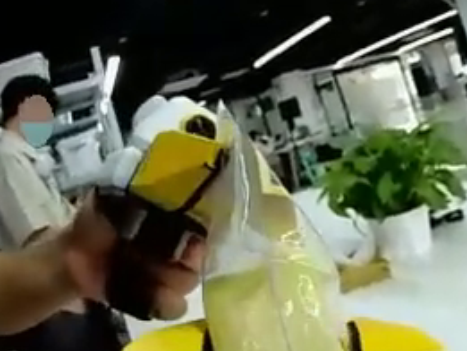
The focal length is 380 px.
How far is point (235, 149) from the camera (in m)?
0.117
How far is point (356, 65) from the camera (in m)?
5.239
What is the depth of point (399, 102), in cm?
516.2
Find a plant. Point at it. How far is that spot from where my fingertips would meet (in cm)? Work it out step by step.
Where the fingertips would meet: at (313, 310), depth ~ 12.8 cm
Plant: at (396, 172), depth ~ 78.8 cm
Ahead = object depth - fingertip depth = 78.8 - 12.8 = 66.0 cm
Right of the fingertips ~ 23.3 cm
Down from the fingertips ~ -2.0 cm
Total distance = sqrt(ahead**2 + right**2 + down**2) = sqrt(66.0**2 + 23.3**2 + (-2.0)**2) = 70.0 cm
